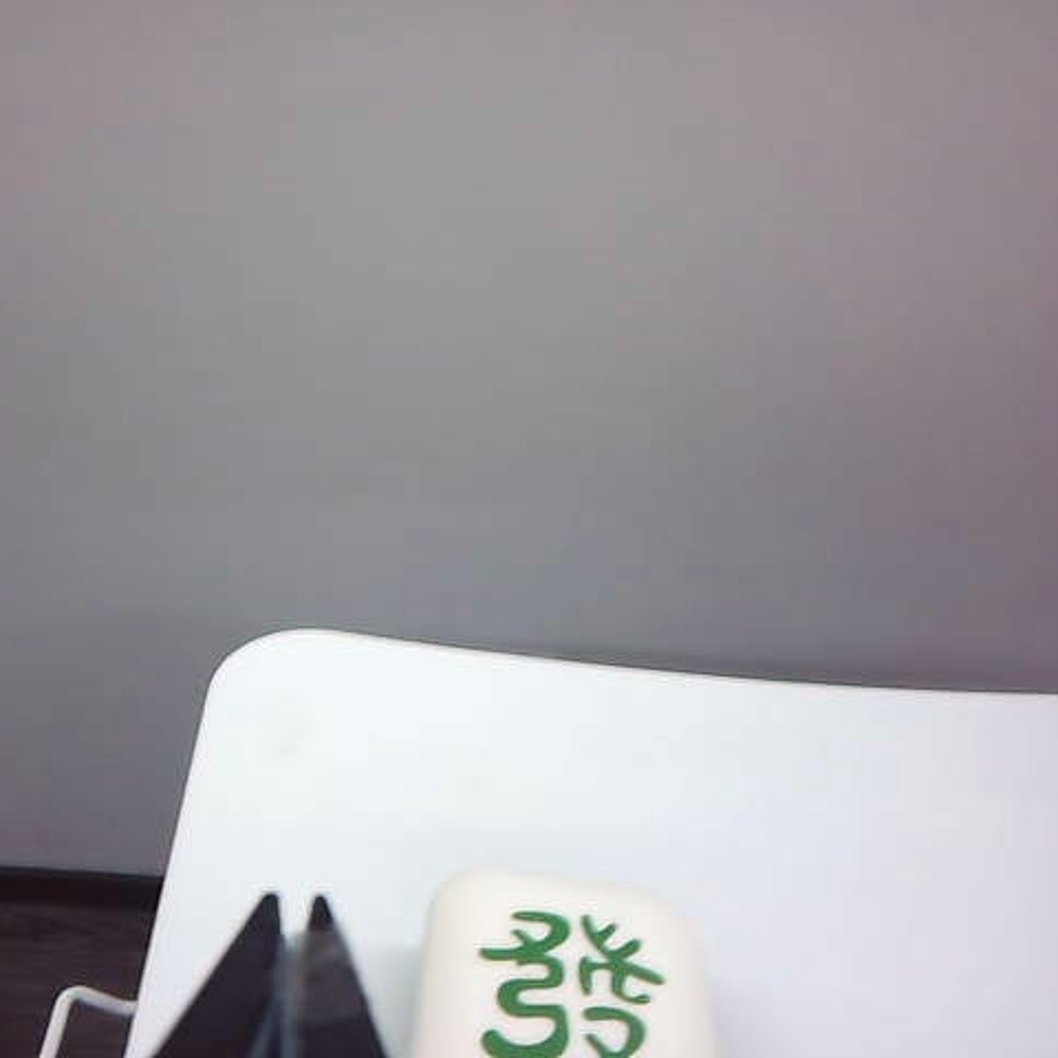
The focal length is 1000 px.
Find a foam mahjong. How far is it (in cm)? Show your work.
Pixel: (567, 981)
Edge pixels: (422, 965), (702, 965)
Size in the image = 702 - 422 = 280 px
Real size ≈ 8.2 cm
Distance = focal length × real size / size in the image = 1000 × 8.2 / 280 = 29.3 cm
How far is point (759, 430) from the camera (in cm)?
78.6
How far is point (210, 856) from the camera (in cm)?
39.5
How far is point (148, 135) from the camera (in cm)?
67.4
